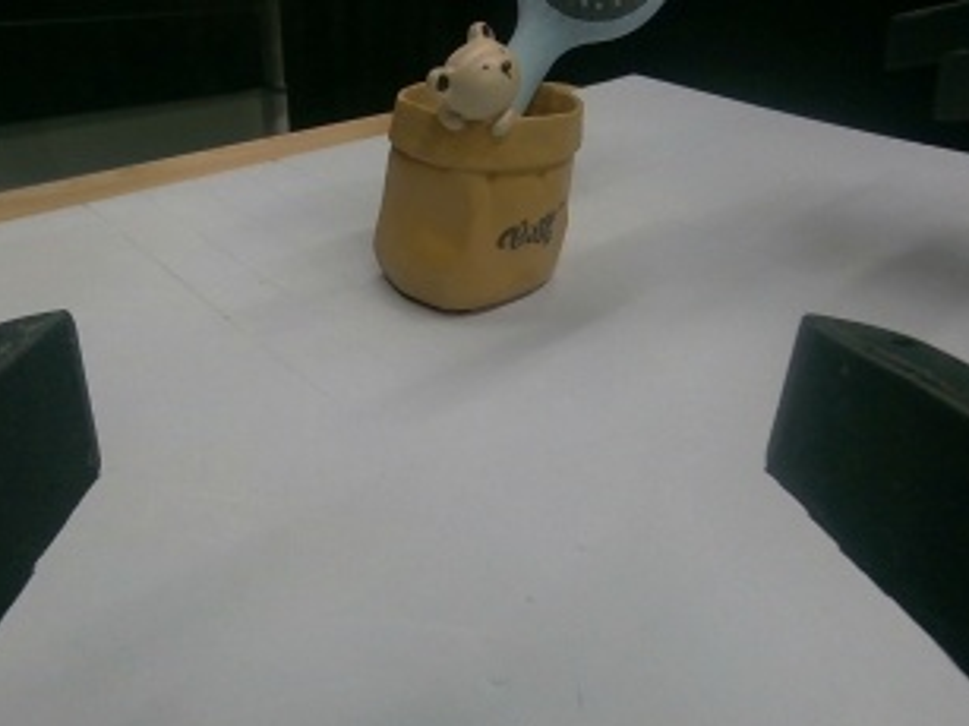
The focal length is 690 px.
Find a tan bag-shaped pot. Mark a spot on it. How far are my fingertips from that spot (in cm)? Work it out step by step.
Where the fingertips would meet: at (429, 350), depth ≈ 10.8 cm
Tan bag-shaped pot: at (475, 213), depth ≈ 25.9 cm
Forward = object depth − fingertip depth = 25.9 − 10.8 = 15.1 cm
Right of the fingertips ≈ 2.4 cm
Down from the fingertips ≈ -5.8 cm
Total distance = √(forward² + right² + down²) = √(15.1² + 2.4² + (-5.8)²) = 16.4 cm
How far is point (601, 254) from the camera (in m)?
0.34
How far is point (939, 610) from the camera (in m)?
0.07
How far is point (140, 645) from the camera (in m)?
0.16
